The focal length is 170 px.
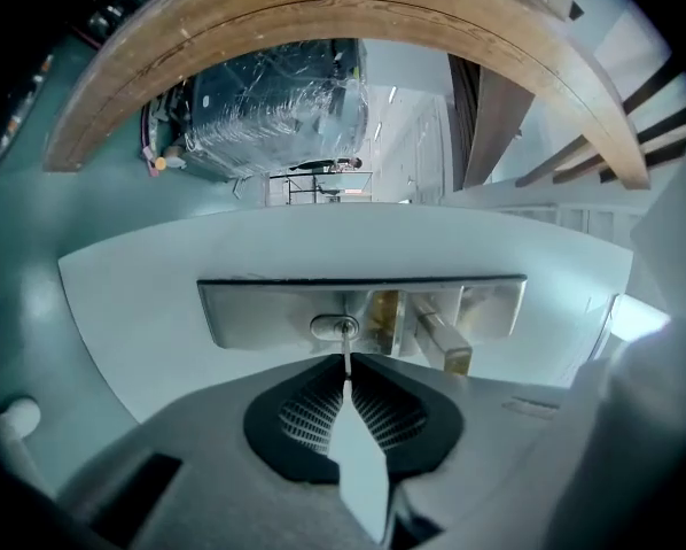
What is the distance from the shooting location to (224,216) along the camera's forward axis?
0.339 feet

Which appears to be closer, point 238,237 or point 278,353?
point 238,237

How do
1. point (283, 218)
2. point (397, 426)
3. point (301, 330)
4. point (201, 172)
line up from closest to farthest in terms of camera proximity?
point (397, 426) → point (283, 218) → point (301, 330) → point (201, 172)

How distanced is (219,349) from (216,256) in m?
0.092

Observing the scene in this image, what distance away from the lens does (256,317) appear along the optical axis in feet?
0.404

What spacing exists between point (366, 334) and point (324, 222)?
0.092 metres

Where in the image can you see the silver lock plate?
(269,315)

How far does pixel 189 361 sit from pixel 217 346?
62mm

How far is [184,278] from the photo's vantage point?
11.5 cm

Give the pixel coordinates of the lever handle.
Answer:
(441, 340)

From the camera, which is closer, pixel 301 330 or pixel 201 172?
pixel 301 330

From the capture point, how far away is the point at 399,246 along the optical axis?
11.3 centimetres

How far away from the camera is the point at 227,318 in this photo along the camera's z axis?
124mm

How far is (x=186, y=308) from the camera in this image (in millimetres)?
123

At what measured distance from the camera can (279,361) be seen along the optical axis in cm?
13.8

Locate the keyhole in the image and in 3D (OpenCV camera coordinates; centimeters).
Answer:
[337, 326], at (-0.4, 4.0, 13.2)

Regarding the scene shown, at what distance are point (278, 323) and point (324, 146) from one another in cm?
90.3

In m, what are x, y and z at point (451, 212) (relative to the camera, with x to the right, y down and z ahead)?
(0.078, -0.044, 0.109)

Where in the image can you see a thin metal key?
[347,350]

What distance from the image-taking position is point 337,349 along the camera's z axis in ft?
0.453

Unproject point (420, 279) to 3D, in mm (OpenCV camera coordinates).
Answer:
(56, 3, 119)
